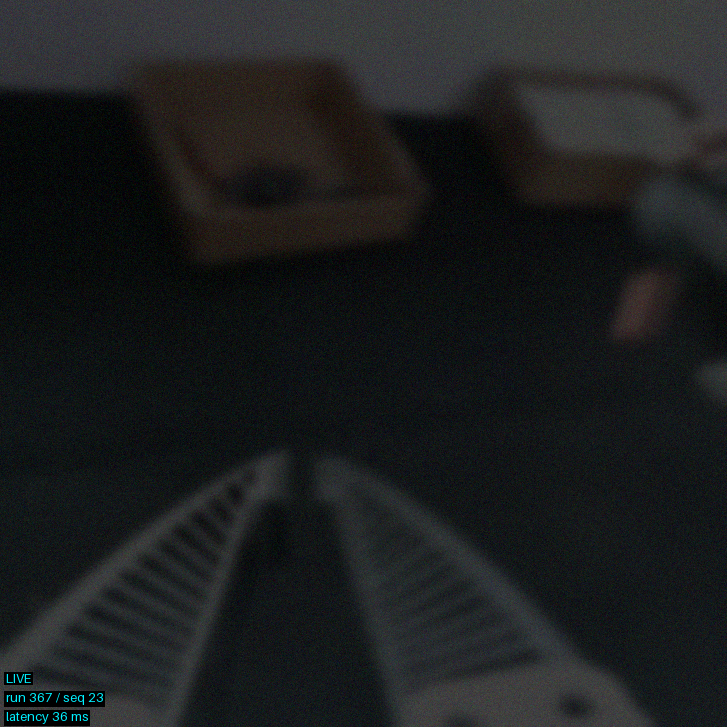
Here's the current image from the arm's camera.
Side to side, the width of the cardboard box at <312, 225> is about 0.16 metres.
